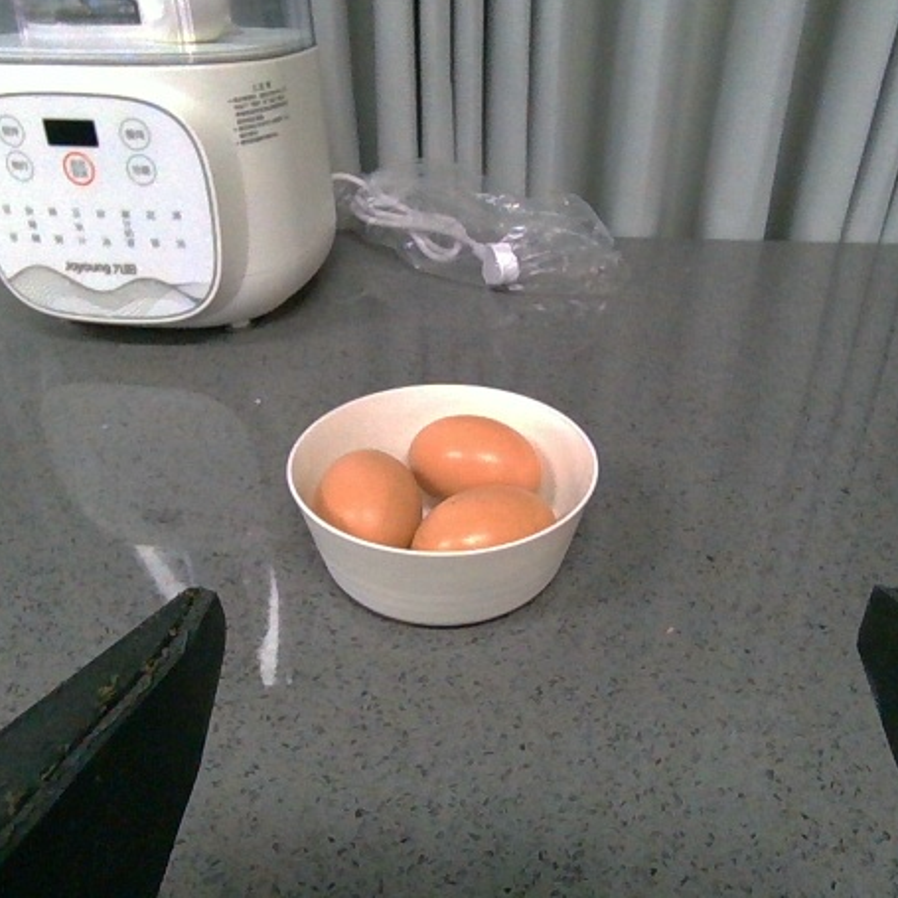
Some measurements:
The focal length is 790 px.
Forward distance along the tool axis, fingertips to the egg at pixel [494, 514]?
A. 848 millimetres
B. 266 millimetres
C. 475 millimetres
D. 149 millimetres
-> D
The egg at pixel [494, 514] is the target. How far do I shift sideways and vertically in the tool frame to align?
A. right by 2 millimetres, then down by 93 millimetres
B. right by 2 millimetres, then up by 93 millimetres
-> A
